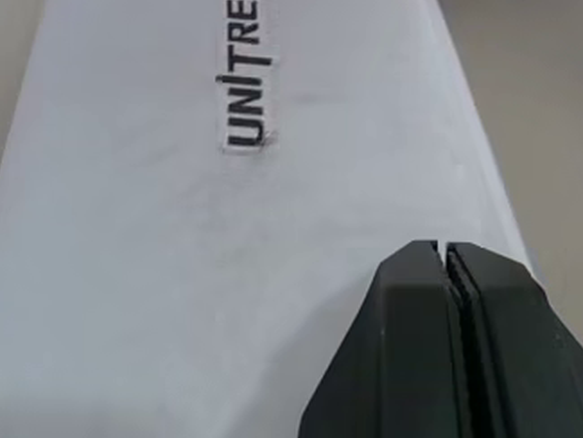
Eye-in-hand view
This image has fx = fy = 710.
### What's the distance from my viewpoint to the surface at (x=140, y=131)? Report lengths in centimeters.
Its depth is about 12 cm.

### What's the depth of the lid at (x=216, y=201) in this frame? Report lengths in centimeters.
Around 11 cm.

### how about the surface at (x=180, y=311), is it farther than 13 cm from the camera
No.

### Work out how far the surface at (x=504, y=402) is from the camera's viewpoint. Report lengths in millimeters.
Depth: 62 mm.

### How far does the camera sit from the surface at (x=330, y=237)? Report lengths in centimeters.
11 cm, roughly.

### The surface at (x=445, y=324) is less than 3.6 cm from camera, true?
No.

